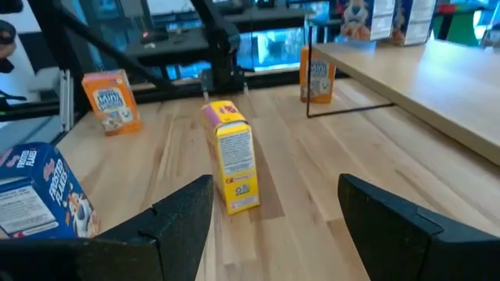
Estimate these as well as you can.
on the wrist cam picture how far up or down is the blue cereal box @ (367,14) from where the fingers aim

10.1 centimeters up.

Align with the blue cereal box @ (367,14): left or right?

Right, judging by the image.

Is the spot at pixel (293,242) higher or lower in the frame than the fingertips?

The spot at pixel (293,242) is lower in the frame.

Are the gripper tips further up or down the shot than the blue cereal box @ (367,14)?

In the shot, the gripper tips appear further down.

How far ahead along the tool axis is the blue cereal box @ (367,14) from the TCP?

32.4 centimeters along the approach axis.

